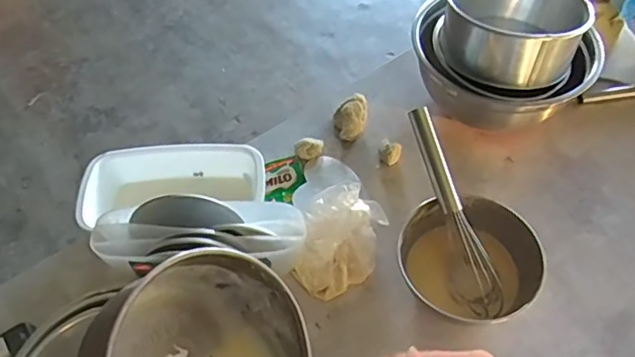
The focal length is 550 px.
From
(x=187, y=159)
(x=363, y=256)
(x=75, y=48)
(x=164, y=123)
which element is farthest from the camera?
(x=75, y=48)

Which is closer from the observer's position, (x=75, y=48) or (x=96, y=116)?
(x=96, y=116)

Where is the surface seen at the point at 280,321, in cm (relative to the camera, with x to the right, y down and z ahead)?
(-2.5, 9.6, 36.7)

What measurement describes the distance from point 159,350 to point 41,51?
1837 millimetres

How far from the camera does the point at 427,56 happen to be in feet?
2.450

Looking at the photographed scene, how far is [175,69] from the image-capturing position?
1.886 m

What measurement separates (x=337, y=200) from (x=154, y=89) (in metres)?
1.367

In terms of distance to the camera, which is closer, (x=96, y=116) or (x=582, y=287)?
(x=582, y=287)

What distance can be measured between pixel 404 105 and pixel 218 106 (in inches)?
41.97

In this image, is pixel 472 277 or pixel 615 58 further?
pixel 615 58

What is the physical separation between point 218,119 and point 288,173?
1062mm

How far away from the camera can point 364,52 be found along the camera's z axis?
1.831 metres

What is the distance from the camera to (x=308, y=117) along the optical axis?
836mm

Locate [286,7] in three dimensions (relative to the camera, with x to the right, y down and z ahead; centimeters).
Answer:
(-11.6, -64.8, 208.3)

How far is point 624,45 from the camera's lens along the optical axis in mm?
845

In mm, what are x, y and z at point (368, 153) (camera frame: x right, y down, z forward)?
(75, -36, 803)

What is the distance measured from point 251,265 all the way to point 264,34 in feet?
5.792

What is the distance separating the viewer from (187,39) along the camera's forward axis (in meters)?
1.972

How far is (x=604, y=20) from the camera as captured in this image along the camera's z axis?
82.4cm

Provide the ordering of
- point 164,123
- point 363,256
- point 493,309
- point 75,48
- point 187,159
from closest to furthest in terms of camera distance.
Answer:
point 493,309 → point 363,256 → point 187,159 → point 164,123 → point 75,48

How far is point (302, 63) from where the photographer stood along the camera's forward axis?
74.80 inches

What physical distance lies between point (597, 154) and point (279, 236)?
488 millimetres

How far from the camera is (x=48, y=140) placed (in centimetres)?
167.5
